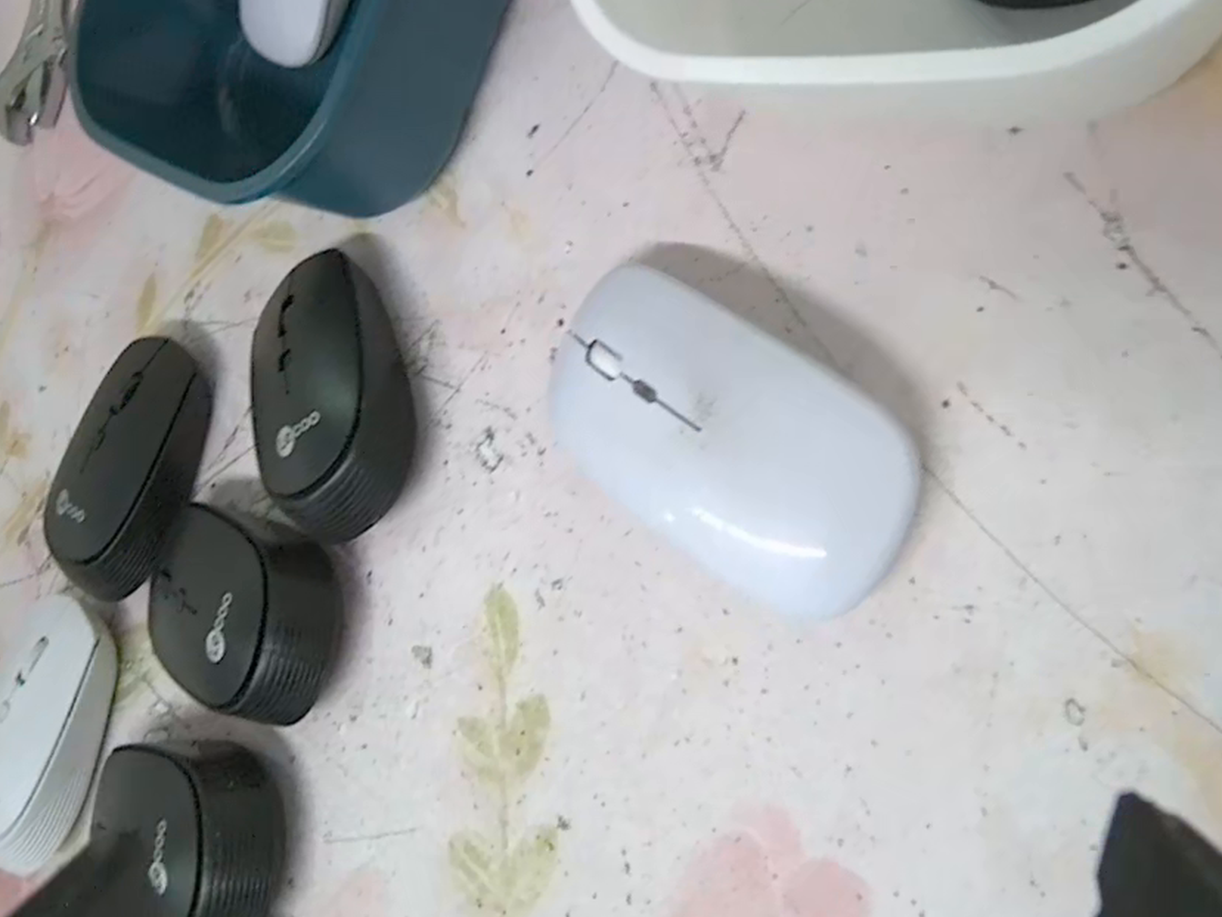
(1) In the real world, how wide is the white Lecoo mouse located at x=710, y=426 in cm? Number only.
Solution: 6
(2) Actual length of the white Lecoo mouse located at x=710, y=426, please. [cm] Number only.
Solution: 11
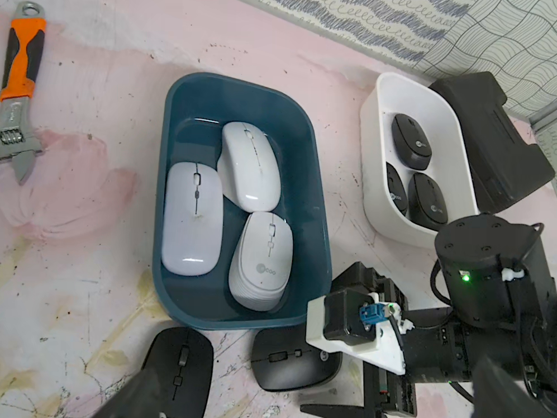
(3) In the real world, how wide is the white mouse located at x=249, y=175 in cm? Number only.
Solution: 7
(4) Actual length of the white mouse located at x=249, y=175, please. [cm] Number only.
Solution: 10
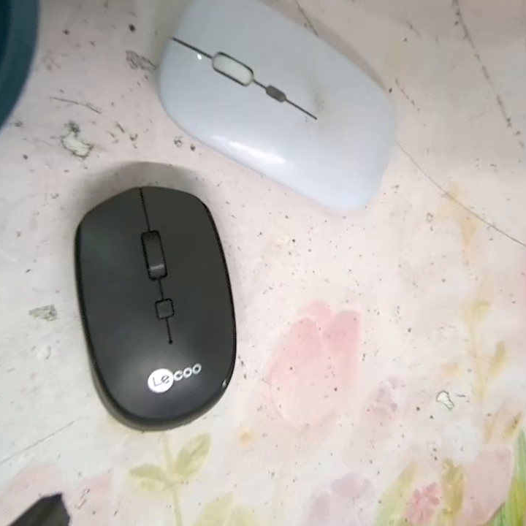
(5) In the real world, how wide is the black mouse located at x=150, y=261 in cm? Number only.
Solution: 6
(6) Actual length of the black mouse located at x=150, y=261, please. [cm] Number only.
Solution: 9
